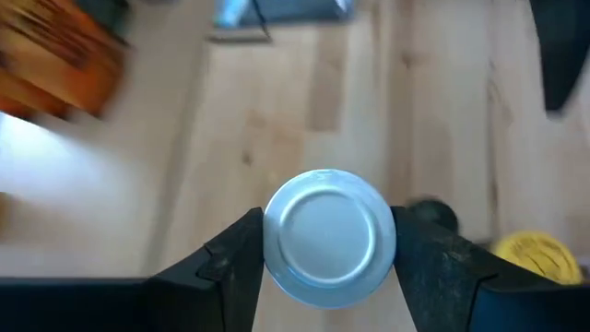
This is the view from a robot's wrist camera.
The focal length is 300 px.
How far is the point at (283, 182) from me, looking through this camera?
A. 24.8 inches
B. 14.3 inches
B. 14.3 inches
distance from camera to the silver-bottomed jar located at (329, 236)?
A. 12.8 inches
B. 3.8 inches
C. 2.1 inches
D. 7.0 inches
B. 3.8 inches
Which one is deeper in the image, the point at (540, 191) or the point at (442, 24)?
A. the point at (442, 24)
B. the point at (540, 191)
A. the point at (442, 24)
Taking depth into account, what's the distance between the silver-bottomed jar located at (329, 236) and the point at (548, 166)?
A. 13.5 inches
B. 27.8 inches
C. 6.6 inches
A. 13.5 inches
